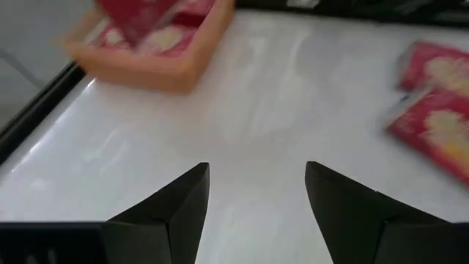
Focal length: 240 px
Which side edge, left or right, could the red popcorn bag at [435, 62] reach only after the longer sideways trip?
Left
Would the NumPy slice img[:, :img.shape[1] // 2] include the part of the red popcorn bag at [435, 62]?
No
